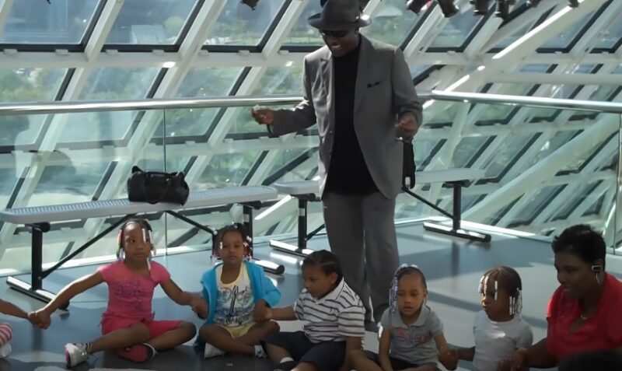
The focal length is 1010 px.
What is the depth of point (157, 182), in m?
6.211
